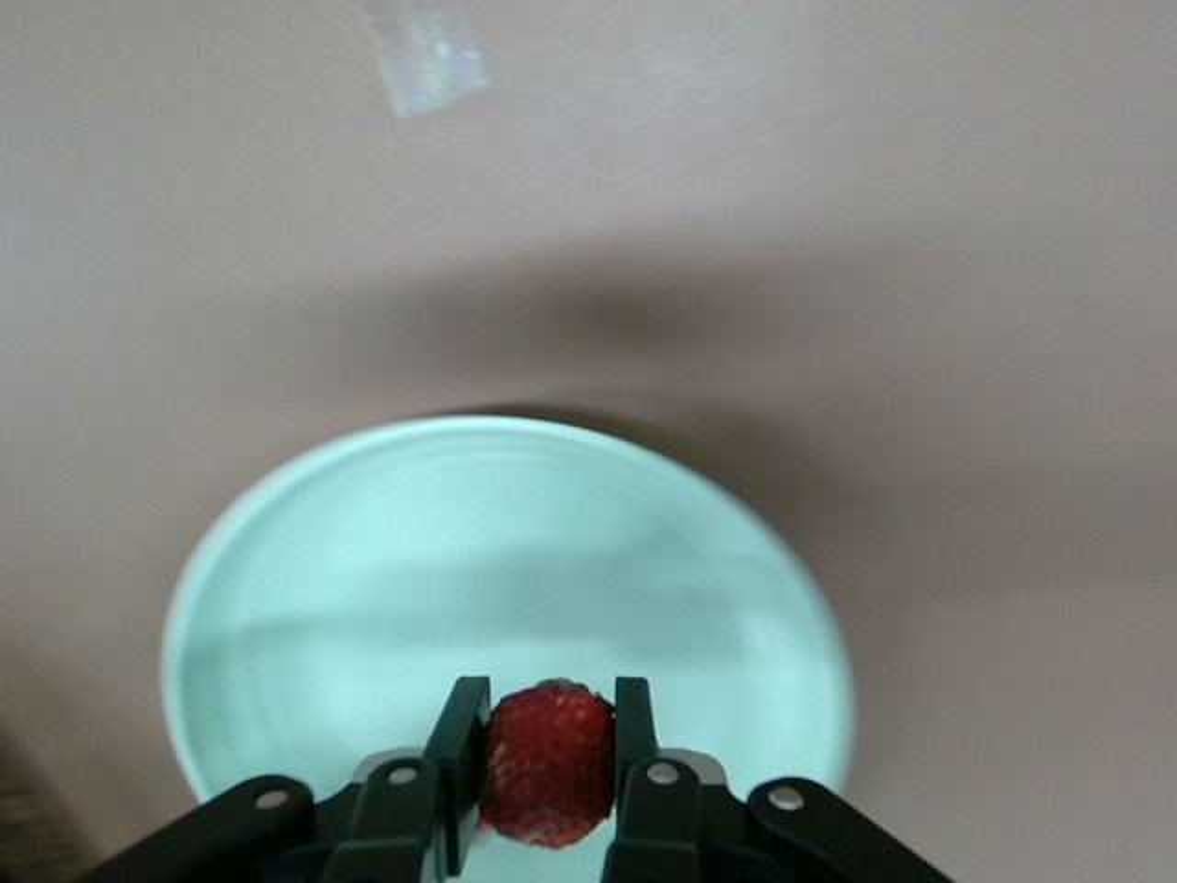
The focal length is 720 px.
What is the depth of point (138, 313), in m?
0.198
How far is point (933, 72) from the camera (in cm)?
17.2
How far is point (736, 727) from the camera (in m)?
0.226
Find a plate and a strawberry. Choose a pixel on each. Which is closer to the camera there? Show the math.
Plate: at (414, 556), depth: about 21.3 cm
Strawberry: at (545, 795), depth: about 13.4 cm
Compare the depths: 13.4 < 21.3
Closer: strawberry
